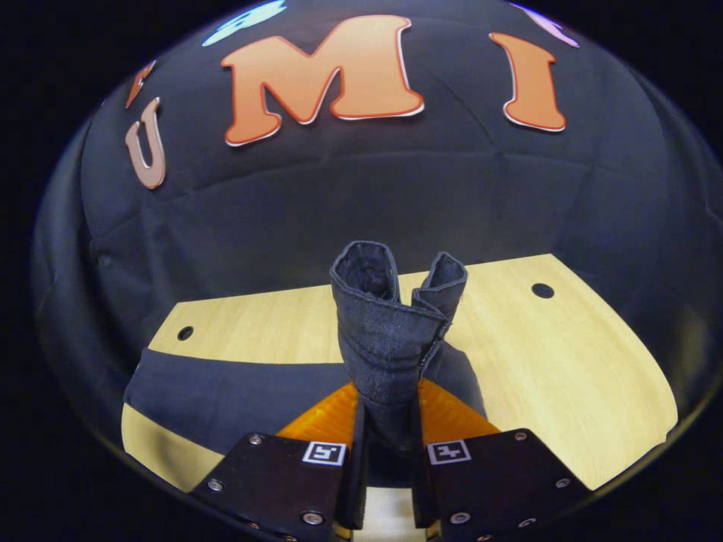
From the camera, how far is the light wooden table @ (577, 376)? Roughly 23.2 centimeters.
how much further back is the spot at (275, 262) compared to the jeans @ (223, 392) 22.5 centimeters more distance.
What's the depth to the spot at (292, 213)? The spot at (292, 213) sits about 46.2 centimeters away.
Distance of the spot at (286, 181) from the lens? The camera is 41.3 centimeters from the spot at (286, 181).
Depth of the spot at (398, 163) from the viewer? The spot at (398, 163) sits about 38.8 centimeters away.
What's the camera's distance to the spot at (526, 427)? The spot at (526, 427) sits about 20.0 centimeters away.
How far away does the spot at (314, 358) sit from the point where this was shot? Looks like 39.4 centimeters.
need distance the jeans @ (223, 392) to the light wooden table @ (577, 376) Close to 59.8 centimeters.
